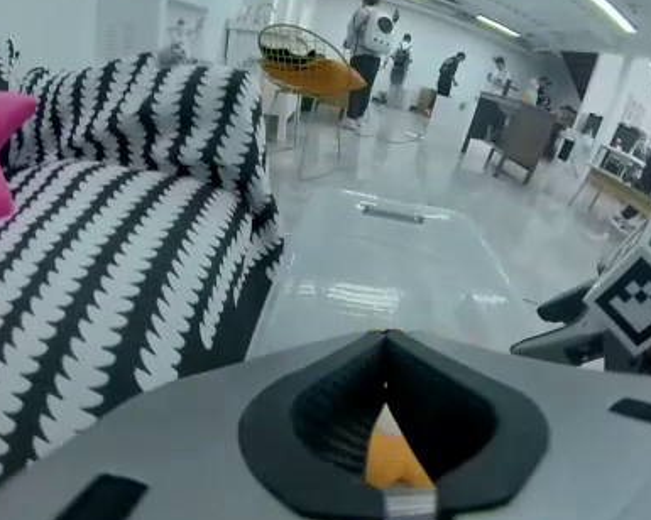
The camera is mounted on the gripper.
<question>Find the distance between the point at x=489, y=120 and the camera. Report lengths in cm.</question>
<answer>205.2 cm.</answer>
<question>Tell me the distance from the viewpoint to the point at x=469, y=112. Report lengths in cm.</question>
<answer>About 298.4 cm from the camera.</answer>
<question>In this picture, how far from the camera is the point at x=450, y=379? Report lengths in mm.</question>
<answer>Maybe 73 mm.</answer>
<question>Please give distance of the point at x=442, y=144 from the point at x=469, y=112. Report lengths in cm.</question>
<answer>They're about 130.9 cm apart.</answer>
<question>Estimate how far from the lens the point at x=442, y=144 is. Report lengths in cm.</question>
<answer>Maybe 246.7 cm.</answer>
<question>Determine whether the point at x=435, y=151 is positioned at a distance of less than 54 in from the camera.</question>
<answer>no</answer>
